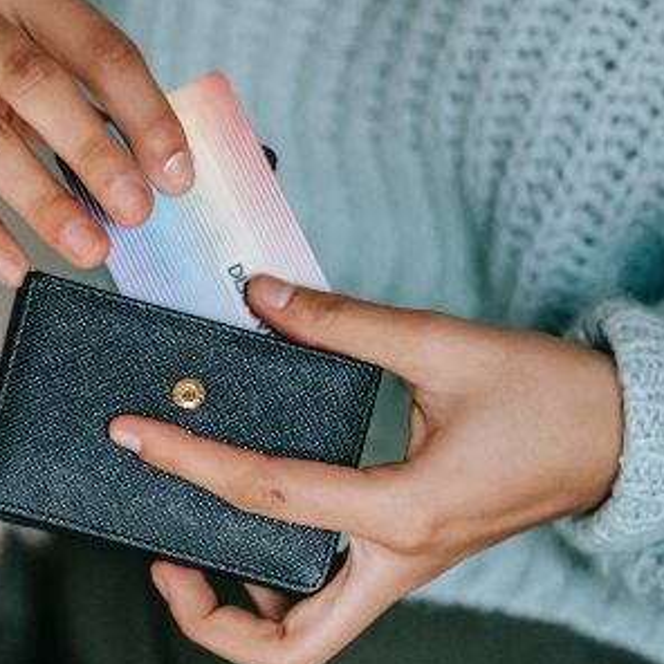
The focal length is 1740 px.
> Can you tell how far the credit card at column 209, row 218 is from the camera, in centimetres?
~48.4 centimetres.
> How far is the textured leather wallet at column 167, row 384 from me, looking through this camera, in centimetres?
~48.7 centimetres.
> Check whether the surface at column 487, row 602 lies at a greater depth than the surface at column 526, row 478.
Yes.
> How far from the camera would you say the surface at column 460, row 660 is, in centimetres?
~59.0 centimetres.
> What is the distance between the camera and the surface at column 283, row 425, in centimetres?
~49.0 centimetres.
